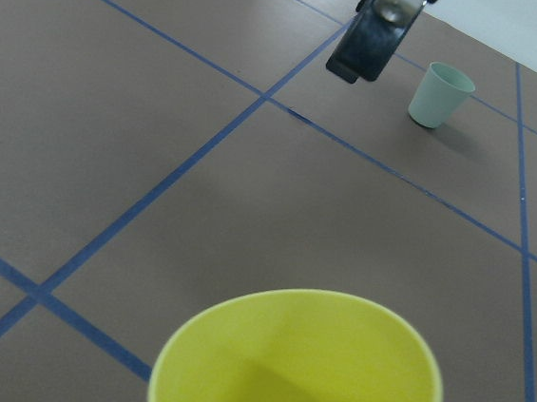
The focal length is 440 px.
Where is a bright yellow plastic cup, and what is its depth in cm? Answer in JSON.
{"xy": [284, 345], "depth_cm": 18.8}
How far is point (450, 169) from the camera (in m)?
0.652
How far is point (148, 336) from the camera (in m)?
0.330
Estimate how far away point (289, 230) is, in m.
0.455
